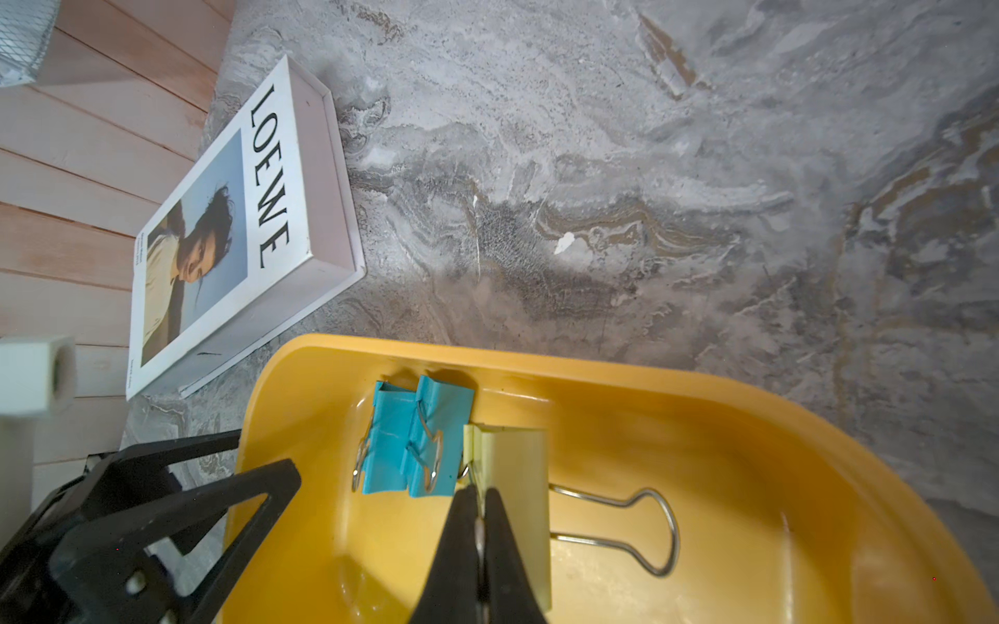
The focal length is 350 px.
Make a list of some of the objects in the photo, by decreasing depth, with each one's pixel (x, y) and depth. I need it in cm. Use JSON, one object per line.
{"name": "white book", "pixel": [261, 232], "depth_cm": 24.5}
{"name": "blue binder clip", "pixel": [412, 441], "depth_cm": 17.9}
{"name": "yellow plastic bin", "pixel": [782, 516], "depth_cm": 11.9}

